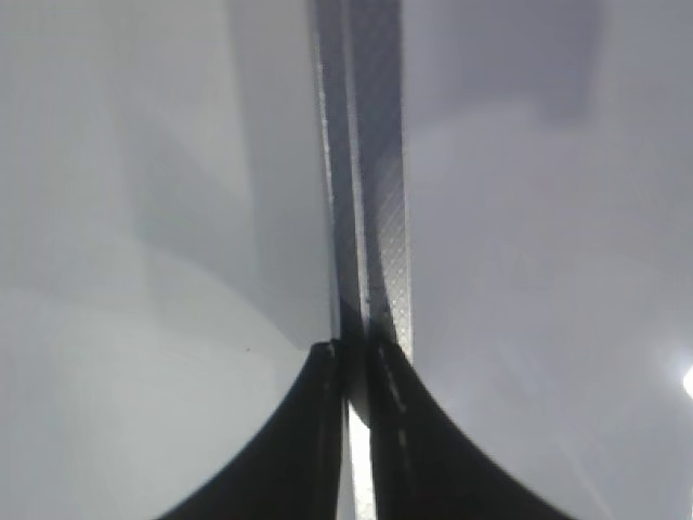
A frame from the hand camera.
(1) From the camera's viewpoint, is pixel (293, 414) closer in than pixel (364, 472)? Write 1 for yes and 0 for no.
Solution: 1
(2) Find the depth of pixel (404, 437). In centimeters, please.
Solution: Its depth is about 8.1 cm.
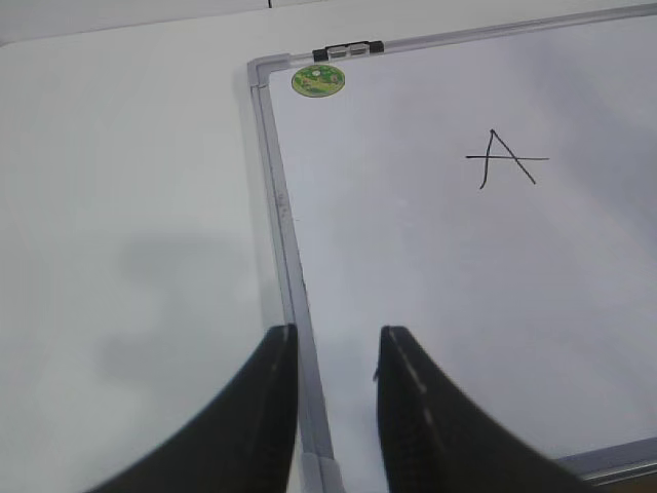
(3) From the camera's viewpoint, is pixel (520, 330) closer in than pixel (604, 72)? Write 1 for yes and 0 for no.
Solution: 1
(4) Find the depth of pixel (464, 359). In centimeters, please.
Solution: Its depth is about 30.9 cm.
